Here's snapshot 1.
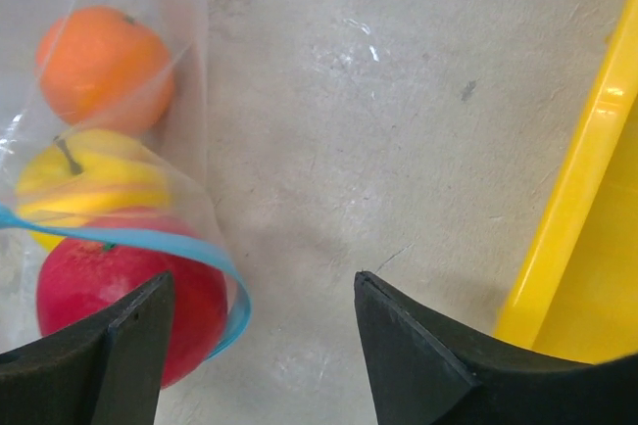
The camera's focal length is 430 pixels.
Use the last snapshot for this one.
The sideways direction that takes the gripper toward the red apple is left.
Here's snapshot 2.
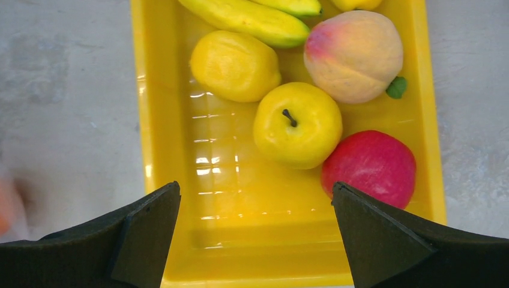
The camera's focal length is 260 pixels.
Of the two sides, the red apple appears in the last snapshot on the right.
